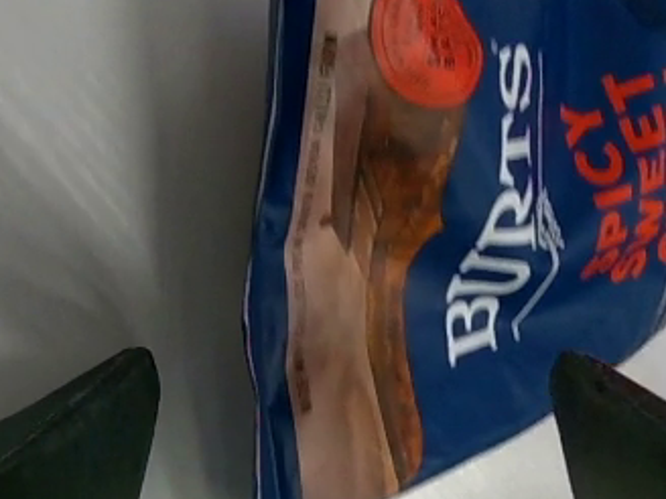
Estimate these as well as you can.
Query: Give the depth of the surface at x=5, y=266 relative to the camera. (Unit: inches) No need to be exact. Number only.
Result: 5
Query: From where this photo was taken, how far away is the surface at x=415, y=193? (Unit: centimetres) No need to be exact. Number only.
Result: 16
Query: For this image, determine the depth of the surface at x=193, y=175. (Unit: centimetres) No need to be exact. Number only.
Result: 16
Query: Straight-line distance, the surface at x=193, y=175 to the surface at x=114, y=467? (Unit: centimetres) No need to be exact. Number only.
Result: 6
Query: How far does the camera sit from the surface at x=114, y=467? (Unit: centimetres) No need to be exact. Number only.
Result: 12
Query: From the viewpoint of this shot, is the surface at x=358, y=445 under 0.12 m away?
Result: Nope
